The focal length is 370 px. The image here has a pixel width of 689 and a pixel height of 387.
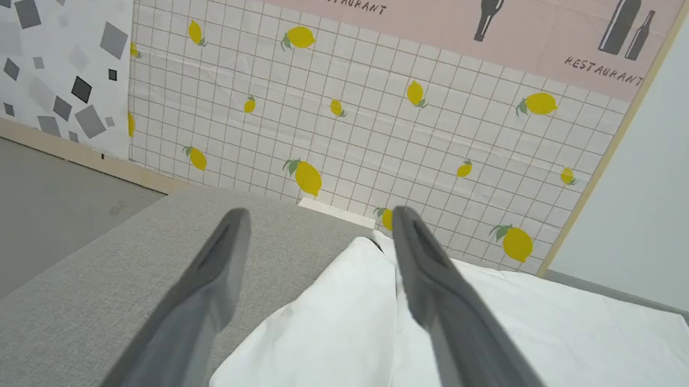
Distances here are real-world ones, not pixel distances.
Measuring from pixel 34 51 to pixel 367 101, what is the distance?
3.418ft

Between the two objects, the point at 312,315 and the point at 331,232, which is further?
the point at 331,232

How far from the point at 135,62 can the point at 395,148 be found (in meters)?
0.78

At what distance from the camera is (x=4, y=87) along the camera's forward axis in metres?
1.09

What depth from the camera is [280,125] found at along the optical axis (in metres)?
1.00

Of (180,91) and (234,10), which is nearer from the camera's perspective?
(234,10)

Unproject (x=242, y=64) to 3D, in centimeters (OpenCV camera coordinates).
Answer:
(-27.2, -34.9, 95.7)

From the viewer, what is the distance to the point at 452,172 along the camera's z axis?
3.239 feet

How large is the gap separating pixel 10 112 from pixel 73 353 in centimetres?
136.6

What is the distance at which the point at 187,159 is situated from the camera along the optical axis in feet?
3.57

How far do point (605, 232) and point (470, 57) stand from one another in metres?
0.71

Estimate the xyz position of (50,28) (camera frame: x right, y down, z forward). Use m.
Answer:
(-0.878, -0.497, 0.989)

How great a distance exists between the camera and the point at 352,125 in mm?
979

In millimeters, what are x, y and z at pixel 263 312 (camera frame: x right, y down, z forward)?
(-72, 105, 318)

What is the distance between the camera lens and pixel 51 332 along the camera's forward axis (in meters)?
0.25

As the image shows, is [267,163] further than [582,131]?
Yes

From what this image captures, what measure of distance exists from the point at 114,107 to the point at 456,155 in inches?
39.81

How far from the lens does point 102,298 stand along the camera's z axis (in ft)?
0.94

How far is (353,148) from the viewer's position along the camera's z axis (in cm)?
100.3

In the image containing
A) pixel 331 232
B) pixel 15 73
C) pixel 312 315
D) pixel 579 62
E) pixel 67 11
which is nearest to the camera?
pixel 312 315

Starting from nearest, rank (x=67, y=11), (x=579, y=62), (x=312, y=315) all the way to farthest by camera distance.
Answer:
(x=312, y=315)
(x=579, y=62)
(x=67, y=11)

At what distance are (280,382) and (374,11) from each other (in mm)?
846

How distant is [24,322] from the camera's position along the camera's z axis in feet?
0.82
